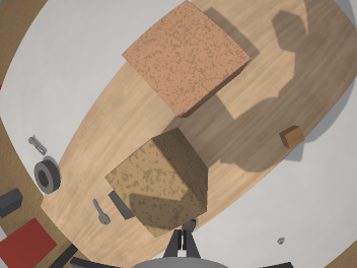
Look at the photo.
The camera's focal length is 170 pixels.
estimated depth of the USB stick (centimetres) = 22.1
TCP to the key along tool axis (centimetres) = 10.4
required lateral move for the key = left
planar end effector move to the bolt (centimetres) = left 27.1, up 5.8
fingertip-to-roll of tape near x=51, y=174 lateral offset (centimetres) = left 21.6
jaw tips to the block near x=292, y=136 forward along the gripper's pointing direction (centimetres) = 5.8
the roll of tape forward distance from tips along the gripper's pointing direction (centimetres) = 10.2
